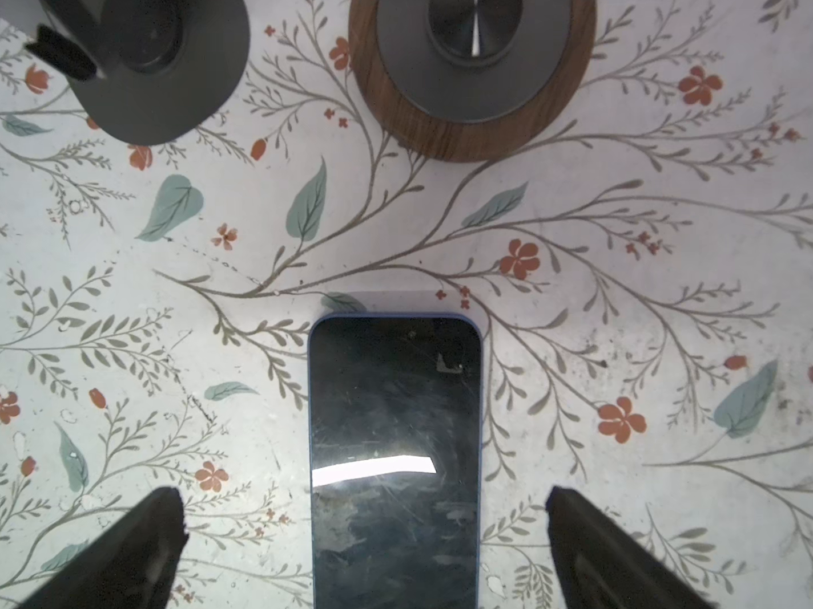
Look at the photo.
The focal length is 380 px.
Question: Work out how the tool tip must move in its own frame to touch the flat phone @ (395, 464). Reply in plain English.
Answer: Measured from the fingertips in the tool frame, the flat phone @ (395, 464) lies 1.2 centimetres to the right, 4.3 centimetres down and 5.2 centimetres forward.

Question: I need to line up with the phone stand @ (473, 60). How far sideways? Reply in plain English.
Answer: Compared with the fingertips, the phone stand @ (473, 60) sits off to the side by 3.9 centimetres to the right.

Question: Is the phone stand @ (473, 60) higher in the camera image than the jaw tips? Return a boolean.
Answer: True.

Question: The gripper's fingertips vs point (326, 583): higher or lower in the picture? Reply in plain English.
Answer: In the picture, the gripper's fingertips appear higher than point (326, 583).

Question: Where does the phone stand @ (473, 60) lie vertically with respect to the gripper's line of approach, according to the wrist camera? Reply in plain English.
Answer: In the gripper frame, the vertical correction needed to align with the phone stand @ (473, 60) is 9.7 centimetres up.

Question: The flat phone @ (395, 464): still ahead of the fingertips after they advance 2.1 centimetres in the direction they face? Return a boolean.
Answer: True

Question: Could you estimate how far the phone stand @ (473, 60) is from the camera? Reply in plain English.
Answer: From where the picture was taken, the phone stand @ (473, 60) is about 14.4 centimetres away.

